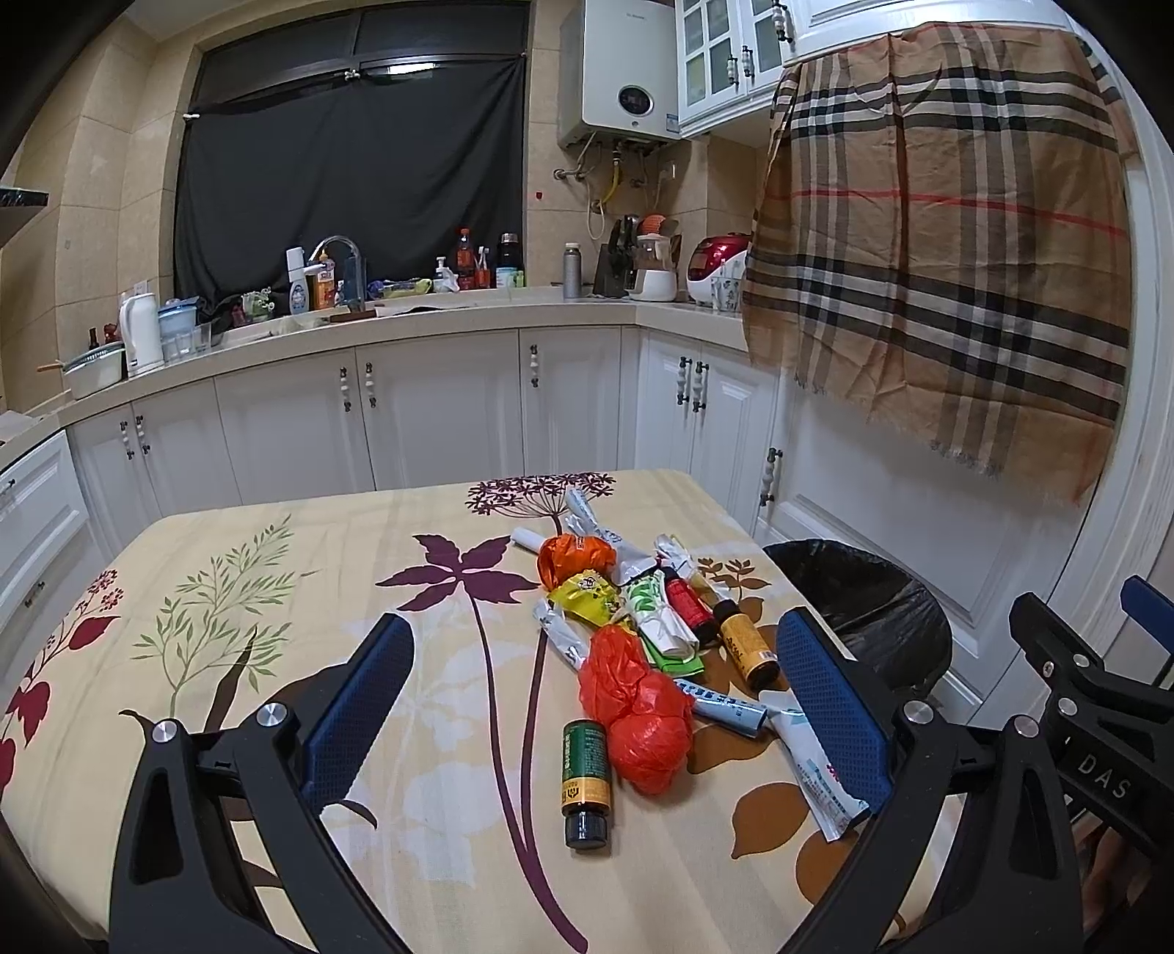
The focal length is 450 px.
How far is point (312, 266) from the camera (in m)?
1.081
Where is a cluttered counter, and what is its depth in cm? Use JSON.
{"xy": [367, 323], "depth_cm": 96.2}
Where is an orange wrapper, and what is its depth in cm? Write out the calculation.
Position in the image: (577, 555)
Endpoints: (537, 567), (614, 549)
Size in pixels = sqrt((614 - 537)^2 + (567 - 549)^2) = 79 px
Real size: about 6.2 cm
Depth = focal length * real size / size in pixels = 450 * 6.2 / 79 = 35.3 cm
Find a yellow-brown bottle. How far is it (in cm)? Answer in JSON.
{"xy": [745, 643], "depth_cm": 26.9}
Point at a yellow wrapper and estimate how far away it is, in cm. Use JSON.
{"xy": [588, 595], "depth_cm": 31.7}
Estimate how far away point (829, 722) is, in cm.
8.0
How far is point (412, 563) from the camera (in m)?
0.378
